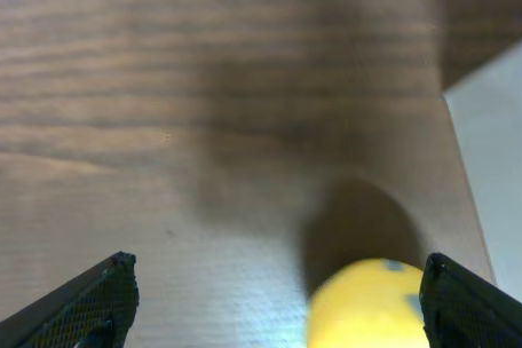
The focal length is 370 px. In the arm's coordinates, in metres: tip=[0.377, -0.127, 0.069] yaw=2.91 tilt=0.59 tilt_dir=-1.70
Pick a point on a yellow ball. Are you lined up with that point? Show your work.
Yellow ball: pixel (353, 300)
Going straight down, the gripper lands at: (283, 236)
Error right in the picture ≈ 0.028 m
Error up in the picture ≈ -0.020 m
Picture right, in the arm's axes = (cos(yaw), sin(yaw)) = (cos(2.91), sin(2.91)) = (-0.973, 0.230)
Picture up, in the arm's axes = (-sin(yaw), cos(yaw)) = (-0.230, -0.973)
Move = error right × picture right + error up × picture up = 0.028 × (-0.973, 0.230) + (-0.020) × (-0.230, -0.973) = (-0.023, 0.026) m
New position = tip + move = (0.377, -0.127) + (-0.023, 0.026) = (0.354, -0.101) m
Distance to move = √((-0.023)² + 0.026²) = 0.035 m
Lined up (within 0.02 m)? 0.035 ≥ 0.02, so no
